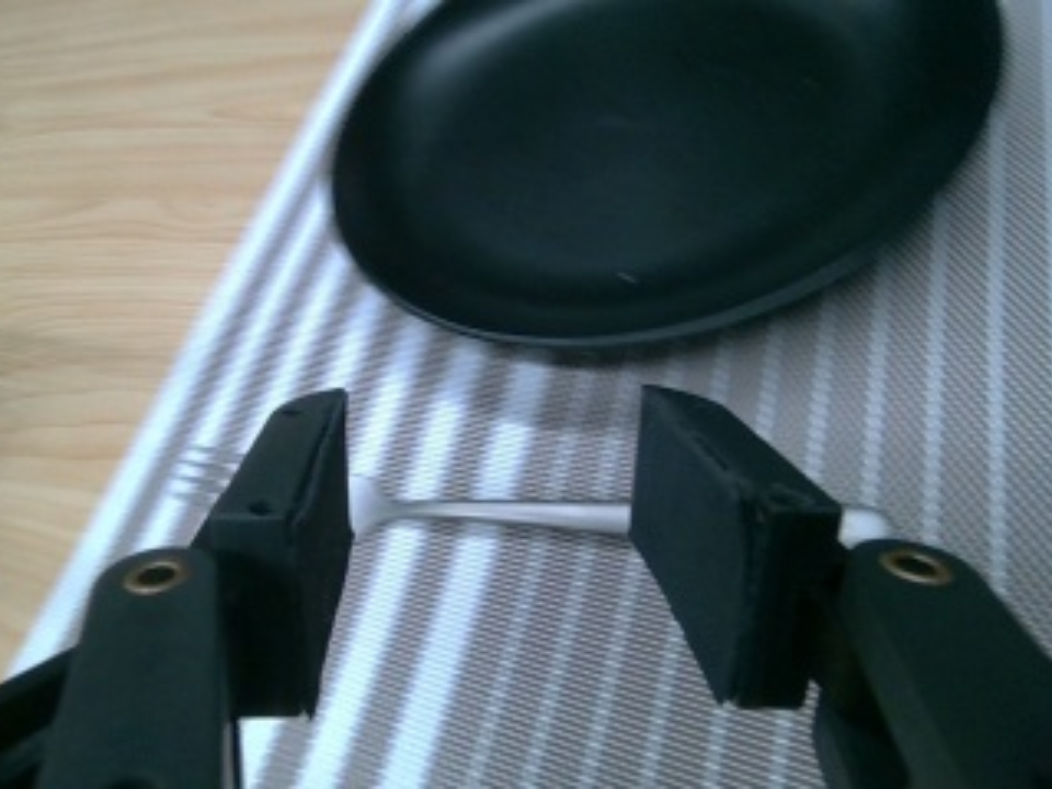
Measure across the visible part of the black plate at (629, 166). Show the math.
Real size ≈ 19.0 cm
Opposite edges: (336, 172), (948, 172)
Apparent size = 948 - 336 = 612 px
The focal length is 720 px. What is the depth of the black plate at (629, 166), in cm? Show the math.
Depth = focal length × real size / apparent size = 720 × 19.0 / 612 = 22.4 cm
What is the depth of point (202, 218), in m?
0.326
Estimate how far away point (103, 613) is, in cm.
6.1
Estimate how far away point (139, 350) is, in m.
0.295
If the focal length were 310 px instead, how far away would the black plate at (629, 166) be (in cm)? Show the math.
Depth = focal length × real size / apparent size = 310 × 19.0 / 612 = 9.6 cm
